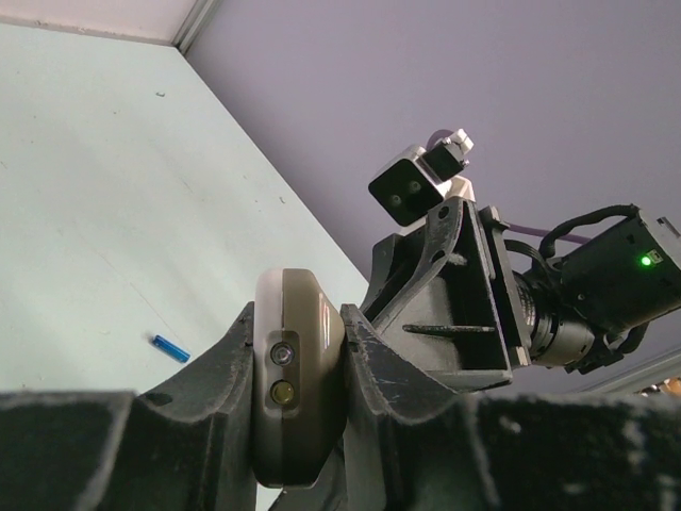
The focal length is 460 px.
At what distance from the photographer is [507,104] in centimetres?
75.7

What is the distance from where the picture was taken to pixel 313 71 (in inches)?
34.03

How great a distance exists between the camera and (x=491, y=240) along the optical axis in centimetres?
25.9

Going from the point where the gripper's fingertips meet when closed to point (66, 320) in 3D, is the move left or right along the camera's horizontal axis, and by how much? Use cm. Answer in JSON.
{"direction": "left", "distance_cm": 25.5}

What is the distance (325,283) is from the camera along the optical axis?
2.544 feet

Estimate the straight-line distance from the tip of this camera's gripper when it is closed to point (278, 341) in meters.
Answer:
0.049

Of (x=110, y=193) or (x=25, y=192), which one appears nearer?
(x=25, y=192)

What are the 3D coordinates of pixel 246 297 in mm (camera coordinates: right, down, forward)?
(-130, 58, 622)

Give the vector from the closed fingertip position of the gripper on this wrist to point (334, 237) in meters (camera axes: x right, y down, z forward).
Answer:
(-0.002, -0.054, 0.767)

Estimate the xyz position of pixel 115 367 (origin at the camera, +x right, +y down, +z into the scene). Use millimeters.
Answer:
(-222, 111, 435)

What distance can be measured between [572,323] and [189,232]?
485mm

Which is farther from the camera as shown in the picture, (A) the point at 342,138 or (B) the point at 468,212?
(A) the point at 342,138

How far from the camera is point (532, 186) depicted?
776mm

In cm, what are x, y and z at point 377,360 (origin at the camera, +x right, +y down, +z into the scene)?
(0.8, 2.2, 9.8)

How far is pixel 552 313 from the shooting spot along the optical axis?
0.291 m

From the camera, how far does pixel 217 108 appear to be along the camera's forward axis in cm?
87.6

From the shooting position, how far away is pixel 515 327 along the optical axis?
0.778 ft

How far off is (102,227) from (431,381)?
0.529 metres

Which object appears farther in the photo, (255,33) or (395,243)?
(255,33)

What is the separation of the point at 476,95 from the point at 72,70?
629mm

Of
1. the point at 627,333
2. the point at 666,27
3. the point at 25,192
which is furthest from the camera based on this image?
the point at 666,27

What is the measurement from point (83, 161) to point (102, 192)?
0.051 m

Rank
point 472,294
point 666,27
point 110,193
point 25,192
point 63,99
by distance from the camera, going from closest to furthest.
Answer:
point 472,294 → point 25,192 → point 110,193 → point 63,99 → point 666,27

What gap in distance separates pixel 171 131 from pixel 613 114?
0.681 meters

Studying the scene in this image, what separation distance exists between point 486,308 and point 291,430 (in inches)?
6.30

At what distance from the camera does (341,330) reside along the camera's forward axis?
0.112 meters

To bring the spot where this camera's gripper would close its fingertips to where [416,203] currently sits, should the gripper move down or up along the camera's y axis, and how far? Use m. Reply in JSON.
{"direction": "up", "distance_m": 0.054}
